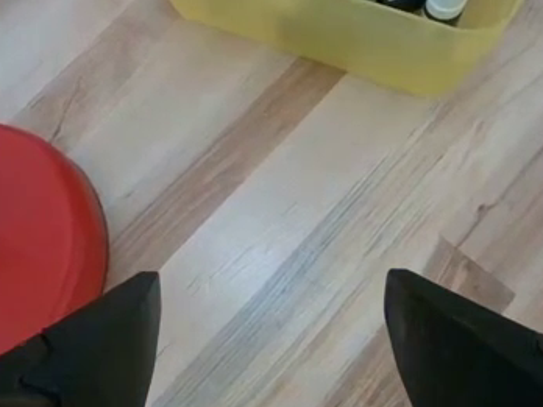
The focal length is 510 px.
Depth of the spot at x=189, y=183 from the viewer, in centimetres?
About 26.4 centimetres
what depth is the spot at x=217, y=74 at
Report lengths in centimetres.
About 28.2 centimetres
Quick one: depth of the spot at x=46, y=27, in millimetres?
About 302 millimetres
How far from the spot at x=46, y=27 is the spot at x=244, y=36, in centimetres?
About 12.6 centimetres
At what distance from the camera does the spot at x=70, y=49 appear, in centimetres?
About 29.6 centimetres
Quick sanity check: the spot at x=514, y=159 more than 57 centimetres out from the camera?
No
